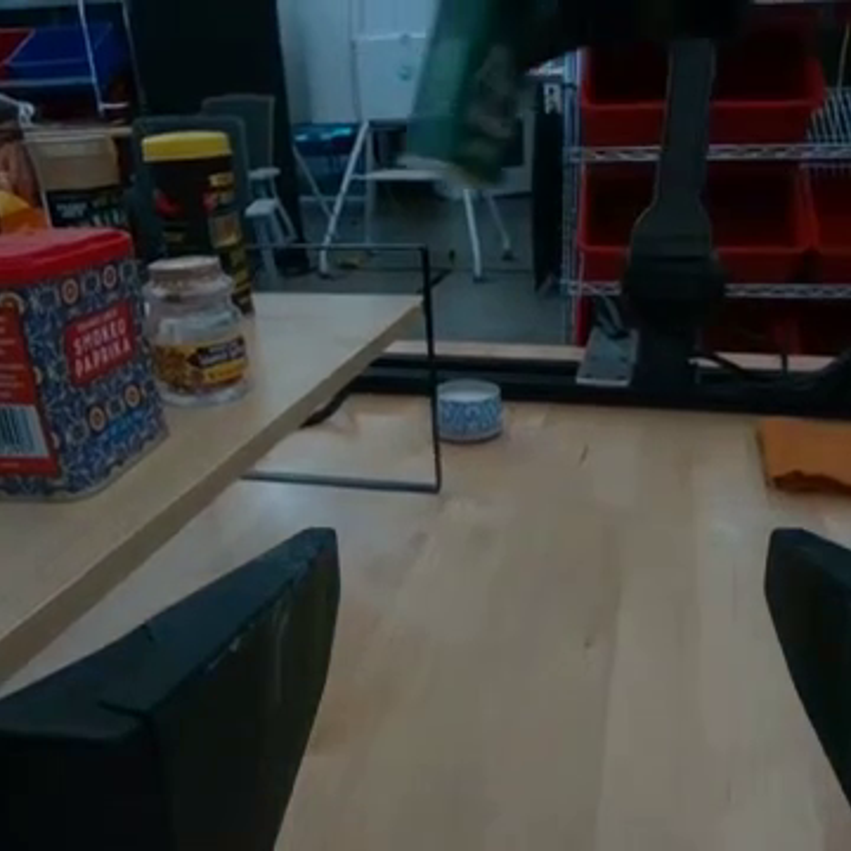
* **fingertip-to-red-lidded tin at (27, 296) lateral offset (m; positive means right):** -0.15
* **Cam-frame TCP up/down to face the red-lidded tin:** up
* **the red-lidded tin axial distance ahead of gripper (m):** 0.14
